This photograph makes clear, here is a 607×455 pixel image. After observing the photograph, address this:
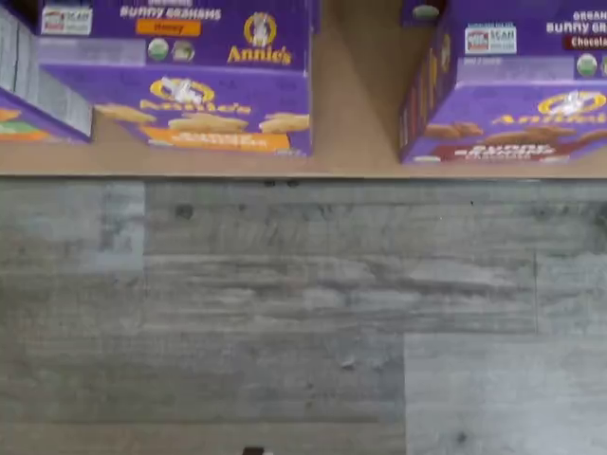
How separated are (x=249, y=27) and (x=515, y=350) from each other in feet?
1.298

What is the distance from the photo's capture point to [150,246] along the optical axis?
54.8 centimetres

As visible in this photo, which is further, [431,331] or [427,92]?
[431,331]

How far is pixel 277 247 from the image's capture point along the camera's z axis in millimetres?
547

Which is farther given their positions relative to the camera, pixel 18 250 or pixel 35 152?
pixel 18 250

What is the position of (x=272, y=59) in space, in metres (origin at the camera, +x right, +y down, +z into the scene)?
(-0.019, -0.088, 0.284)

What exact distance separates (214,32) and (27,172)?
27.9cm

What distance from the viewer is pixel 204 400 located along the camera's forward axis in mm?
538

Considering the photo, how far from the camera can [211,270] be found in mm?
546

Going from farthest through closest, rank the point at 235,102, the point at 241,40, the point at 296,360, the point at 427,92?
the point at 296,360
the point at 427,92
the point at 235,102
the point at 241,40

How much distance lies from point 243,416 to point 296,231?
7.09 inches

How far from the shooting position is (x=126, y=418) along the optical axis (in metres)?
0.538

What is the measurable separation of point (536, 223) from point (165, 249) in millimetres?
354

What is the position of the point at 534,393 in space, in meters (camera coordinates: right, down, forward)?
(0.207, 0.145, 0.534)

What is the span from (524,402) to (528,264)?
127 millimetres

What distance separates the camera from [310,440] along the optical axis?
0.534 m

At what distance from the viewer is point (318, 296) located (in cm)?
54.3

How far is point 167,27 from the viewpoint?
285 millimetres

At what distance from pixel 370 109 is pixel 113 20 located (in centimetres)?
24.7

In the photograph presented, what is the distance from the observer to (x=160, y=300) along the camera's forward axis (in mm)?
545

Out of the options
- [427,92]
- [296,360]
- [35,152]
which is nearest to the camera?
[427,92]

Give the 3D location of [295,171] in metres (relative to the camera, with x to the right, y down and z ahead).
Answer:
(-0.014, -0.057, 0.483)

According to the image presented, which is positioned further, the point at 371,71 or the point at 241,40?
the point at 371,71
